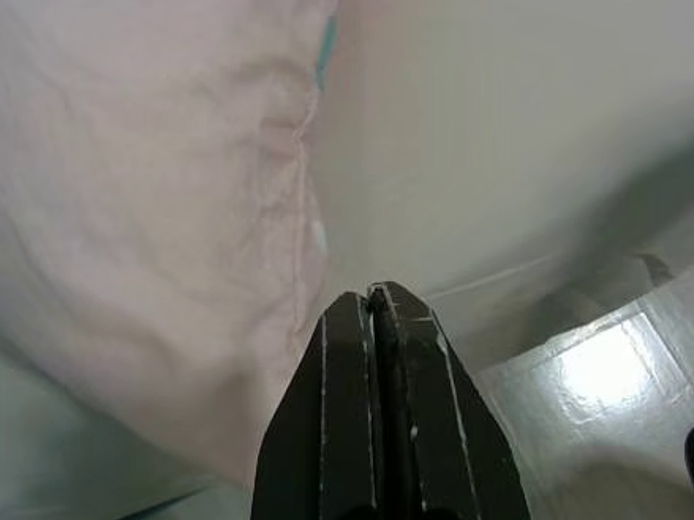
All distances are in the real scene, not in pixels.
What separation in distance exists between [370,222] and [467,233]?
0.05 metres

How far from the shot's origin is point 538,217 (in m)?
0.31

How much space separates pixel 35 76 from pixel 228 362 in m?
0.11

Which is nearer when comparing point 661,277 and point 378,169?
point 378,169

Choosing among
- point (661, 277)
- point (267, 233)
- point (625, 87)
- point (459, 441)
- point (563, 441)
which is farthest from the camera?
point (563, 441)

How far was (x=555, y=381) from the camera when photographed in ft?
2.32

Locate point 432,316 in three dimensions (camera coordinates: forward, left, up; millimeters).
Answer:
(95, -12, -8)

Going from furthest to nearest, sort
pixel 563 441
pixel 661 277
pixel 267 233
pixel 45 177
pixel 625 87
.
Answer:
pixel 563 441
pixel 661 277
pixel 625 87
pixel 267 233
pixel 45 177

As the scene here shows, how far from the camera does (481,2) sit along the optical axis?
0.31 m

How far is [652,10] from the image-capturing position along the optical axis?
303 millimetres

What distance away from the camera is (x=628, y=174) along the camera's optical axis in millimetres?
307

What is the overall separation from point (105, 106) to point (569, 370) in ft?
2.05

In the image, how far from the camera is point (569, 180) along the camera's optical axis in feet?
1.00

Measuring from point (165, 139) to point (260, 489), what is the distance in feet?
0.53

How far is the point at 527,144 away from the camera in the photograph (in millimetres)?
304

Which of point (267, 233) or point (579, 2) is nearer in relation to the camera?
point (267, 233)

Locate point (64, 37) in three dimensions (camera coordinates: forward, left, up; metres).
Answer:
(0.206, 0.094, 0.074)

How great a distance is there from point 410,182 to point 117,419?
6.59 inches

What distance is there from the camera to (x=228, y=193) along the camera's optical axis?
220mm

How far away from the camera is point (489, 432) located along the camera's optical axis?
0.08 meters

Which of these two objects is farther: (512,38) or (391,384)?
(512,38)

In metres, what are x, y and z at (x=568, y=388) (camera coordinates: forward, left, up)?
(0.707, -0.238, -0.139)

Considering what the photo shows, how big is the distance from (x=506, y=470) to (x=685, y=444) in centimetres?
71.9
